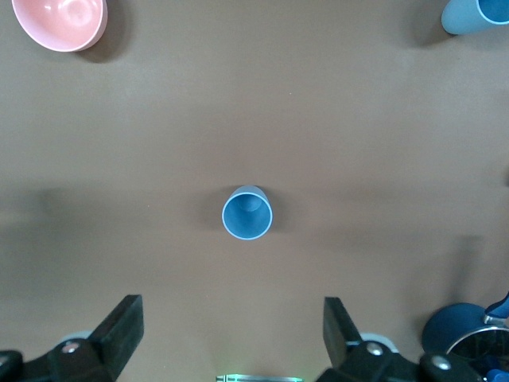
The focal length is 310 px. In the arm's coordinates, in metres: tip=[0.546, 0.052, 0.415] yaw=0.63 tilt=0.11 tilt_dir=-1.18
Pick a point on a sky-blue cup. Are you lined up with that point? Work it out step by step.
Sky-blue cup: pixel (246, 211)
Where the gripper would land: (254, 175)
Gap right in the image ≈ -0.014 m
Gap up in the image ≈ -0.068 m
Image right, in the arm's axes = (cos(yaw), sin(yaw)) = (cos(0.63), sin(0.63)) = (0.808, 0.589)
Image up, in the arm's axes = (-sin(yaw), cos(yaw)) = (-0.589, 0.808)
Move = gap right × image right + gap up × image up = -0.014 × (0.808, 0.589) + (-0.068) × (-0.589, 0.808) = (0.029, -0.063) m
Target = tip + move = (0.546, 0.052) + (0.029, -0.063) = (0.575, -0.011) m
Distance to move = √(0.029² + (-0.063)²) = 0.069 m
Lined up (within 0.02 m)? 0.069 ≥ 0.02, so no
